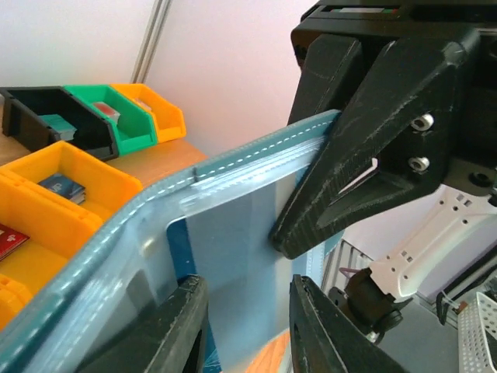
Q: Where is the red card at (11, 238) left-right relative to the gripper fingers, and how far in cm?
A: 30.3 cm to the left
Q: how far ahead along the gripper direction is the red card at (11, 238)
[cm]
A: 23.7 cm
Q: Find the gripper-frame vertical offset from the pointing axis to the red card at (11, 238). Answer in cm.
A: 15.7 cm down
